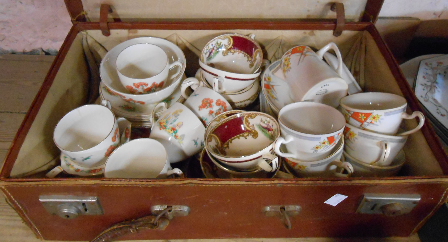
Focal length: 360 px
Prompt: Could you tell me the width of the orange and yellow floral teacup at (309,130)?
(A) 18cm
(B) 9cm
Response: (B)

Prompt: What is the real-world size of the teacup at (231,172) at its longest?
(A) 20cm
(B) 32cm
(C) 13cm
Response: (C)

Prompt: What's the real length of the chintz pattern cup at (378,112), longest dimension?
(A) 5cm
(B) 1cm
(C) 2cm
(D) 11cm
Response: (D)

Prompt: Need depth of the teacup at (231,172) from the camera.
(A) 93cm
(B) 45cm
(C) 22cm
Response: (B)

